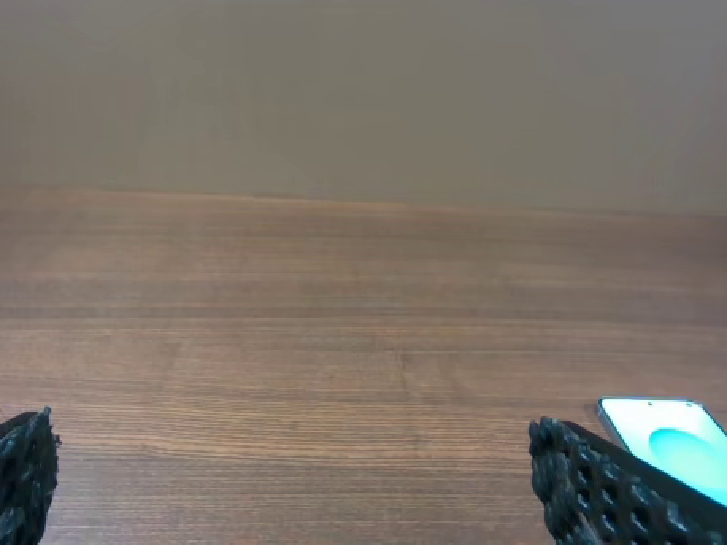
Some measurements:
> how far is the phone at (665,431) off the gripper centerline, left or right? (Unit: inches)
right by 9.0
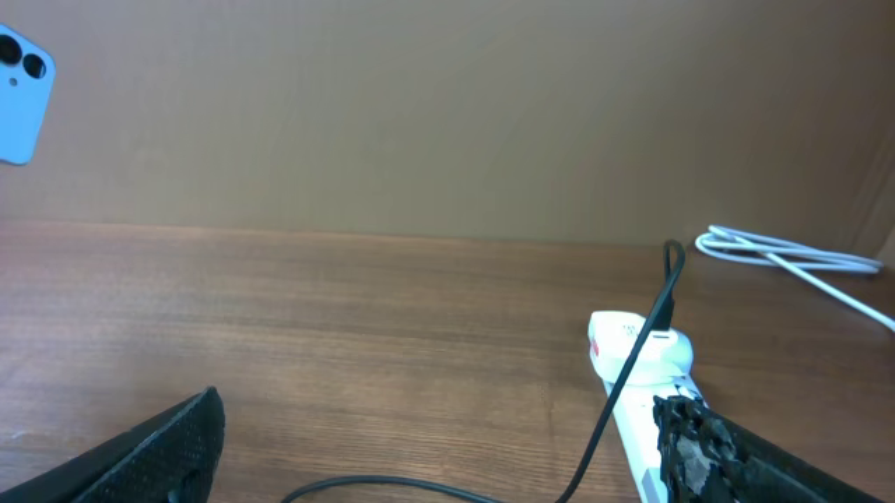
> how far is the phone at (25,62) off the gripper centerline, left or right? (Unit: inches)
left by 9.1
